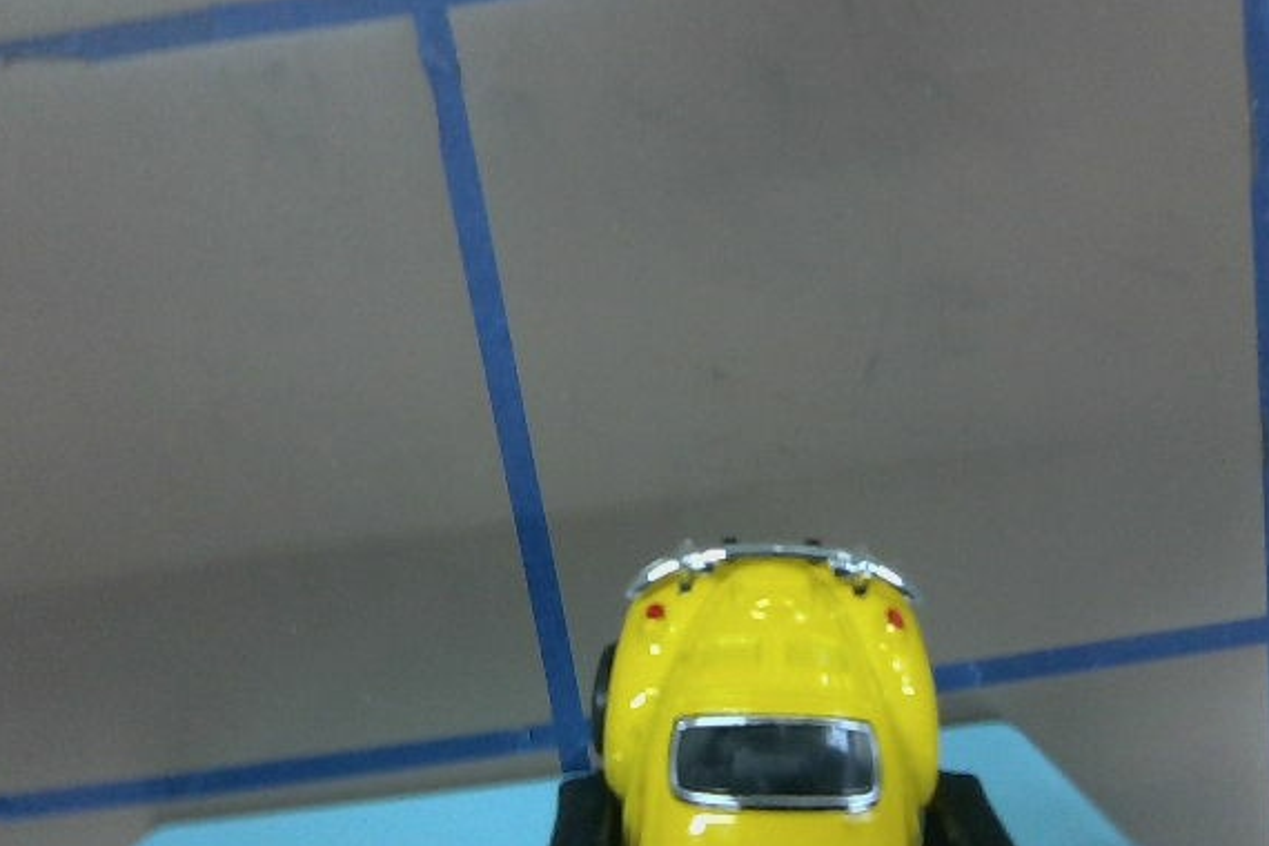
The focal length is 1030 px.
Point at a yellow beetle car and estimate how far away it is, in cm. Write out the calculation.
Location: (764, 691)
Edge pixels: (604, 768), (936, 768)
Apparent size = 936 - 604 = 332 px
Real size ≈ 4.6 cm
Distance from the camera = focal length · real size / apparent size = 1030 · 4.6 / 332 = 14.3 cm
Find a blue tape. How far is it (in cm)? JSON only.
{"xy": [506, 742], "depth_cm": 34.9}
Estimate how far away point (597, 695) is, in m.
0.158
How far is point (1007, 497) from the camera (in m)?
0.331
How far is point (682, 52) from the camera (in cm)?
30.3
